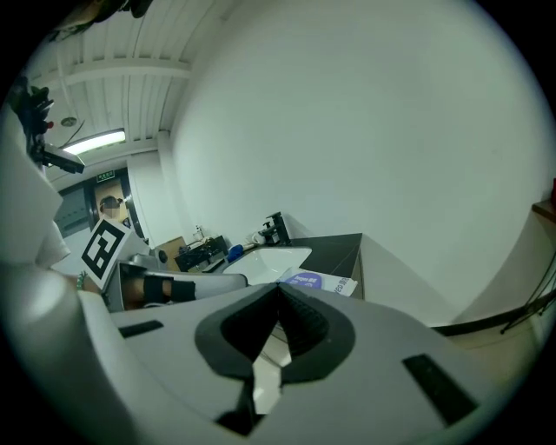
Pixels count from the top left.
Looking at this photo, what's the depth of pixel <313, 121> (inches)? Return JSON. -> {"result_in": 18.7}
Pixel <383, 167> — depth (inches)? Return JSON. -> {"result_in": 15.2}
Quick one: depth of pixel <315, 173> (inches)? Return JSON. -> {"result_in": 21.8}
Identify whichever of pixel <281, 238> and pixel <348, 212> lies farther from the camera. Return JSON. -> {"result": "pixel <281, 238>"}
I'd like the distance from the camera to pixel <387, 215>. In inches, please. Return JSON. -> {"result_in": 16.8}
